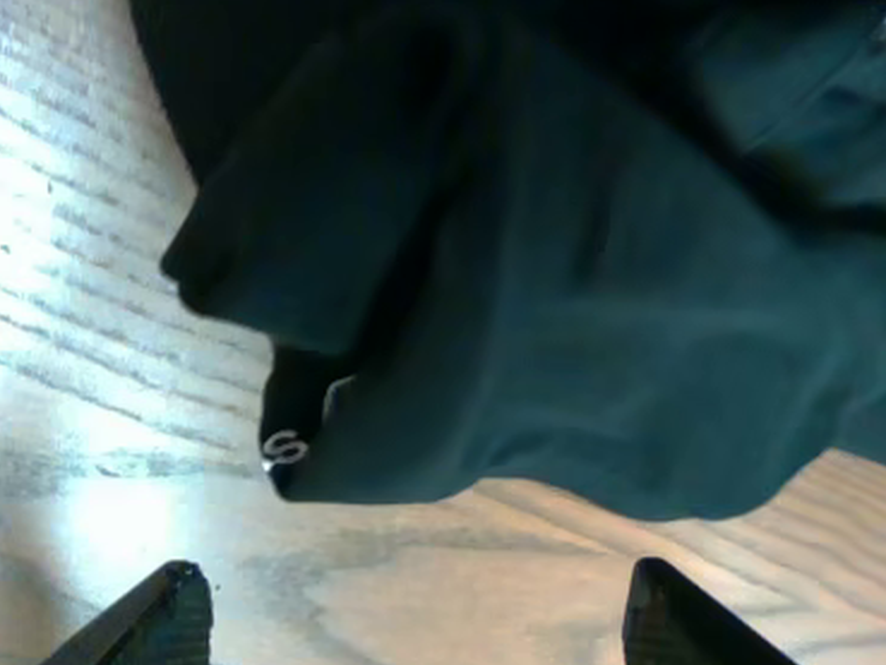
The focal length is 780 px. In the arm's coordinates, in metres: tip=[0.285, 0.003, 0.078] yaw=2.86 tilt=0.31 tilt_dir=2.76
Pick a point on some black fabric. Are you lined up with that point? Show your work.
Black fabric: pixel (675, 164)
Spot straight below the gripper: (272, 292)
Error right in the picture ≈ 0.078 m
Error up in the picture ≈ 0.031 m
Picture right, in the arm's axes = (cos(yaw), sin(yaw)) = (cos(2.86), sin(2.86)) = (-0.961, 0.278)
Picture up, in the arm's axes = (-sin(yaw), cos(yaw)) = (-0.278, -0.961)
Move = error right × picture right + error up × picture up = 0.078 × (-0.961, 0.278) + 0.031 × (-0.278, -0.961) = (-0.084, -0.008) m
Goal = tip + move = (0.285, 0.003) + (-0.084, -0.008) = (0.201, -0.005) m
Distance to move = √((-0.084)² + (-0.008)²) = 0.084 m
Lined up (within 0.02 m)? 0.084 ≥ 0.02, so no
